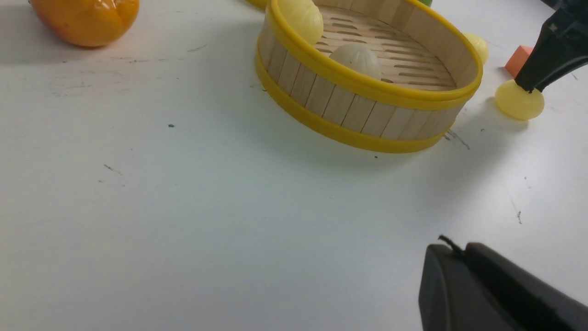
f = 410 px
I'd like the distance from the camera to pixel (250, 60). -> ~42.5 centimetres
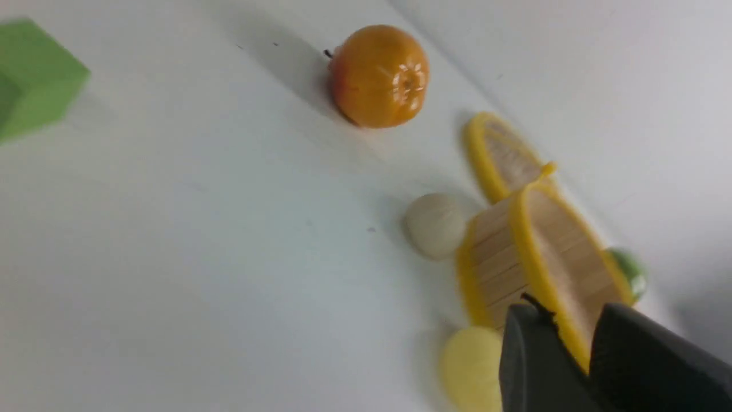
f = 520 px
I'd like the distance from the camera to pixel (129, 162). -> ~24.6 centimetres
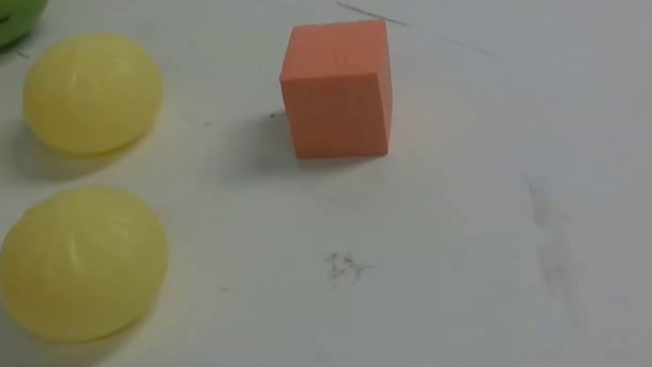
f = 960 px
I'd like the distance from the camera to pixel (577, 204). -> ~31.7 centimetres
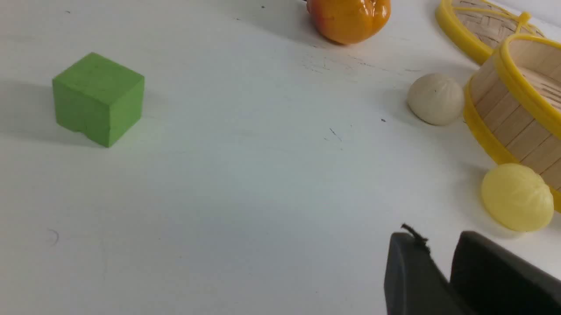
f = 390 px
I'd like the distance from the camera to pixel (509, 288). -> ~8.9 centimetres
